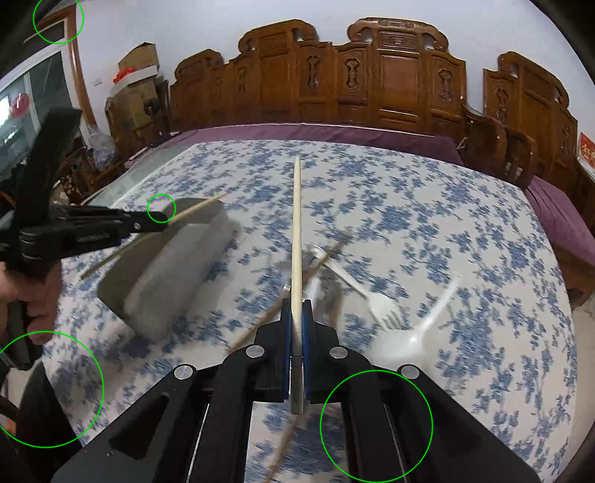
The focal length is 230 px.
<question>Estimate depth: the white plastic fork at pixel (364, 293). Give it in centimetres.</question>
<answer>22.8</answer>
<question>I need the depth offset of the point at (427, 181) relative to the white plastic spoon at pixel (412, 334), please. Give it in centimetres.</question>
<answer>19.8</answer>
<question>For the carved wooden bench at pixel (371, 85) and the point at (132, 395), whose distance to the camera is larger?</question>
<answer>carved wooden bench at pixel (371, 85)</answer>
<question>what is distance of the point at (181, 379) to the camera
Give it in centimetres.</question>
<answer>6.0</answer>
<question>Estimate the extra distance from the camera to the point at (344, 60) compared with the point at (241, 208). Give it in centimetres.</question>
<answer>47.9</answer>
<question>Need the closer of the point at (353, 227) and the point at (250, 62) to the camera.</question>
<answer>point at (353, 227)</answer>
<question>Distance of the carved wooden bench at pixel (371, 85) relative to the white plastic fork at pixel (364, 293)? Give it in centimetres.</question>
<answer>113.9</answer>
